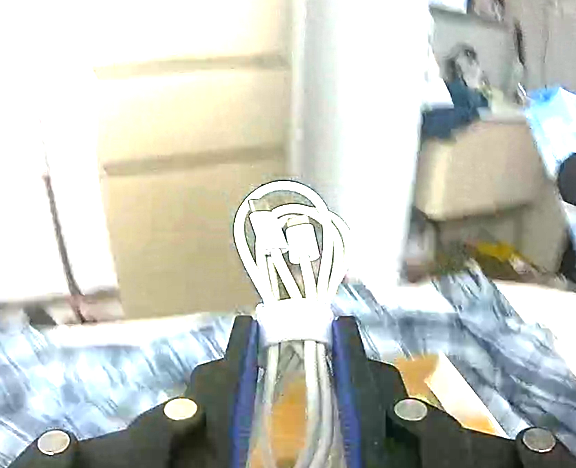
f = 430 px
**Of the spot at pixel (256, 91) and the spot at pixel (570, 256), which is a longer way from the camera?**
The spot at pixel (570, 256)

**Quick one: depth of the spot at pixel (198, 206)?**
44.6 inches

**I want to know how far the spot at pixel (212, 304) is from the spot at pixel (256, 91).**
25.5 inches

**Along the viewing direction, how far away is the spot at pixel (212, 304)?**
50.5 inches

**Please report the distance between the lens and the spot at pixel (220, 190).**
44.7 inches

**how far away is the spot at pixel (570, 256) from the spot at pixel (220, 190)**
70.1 inches

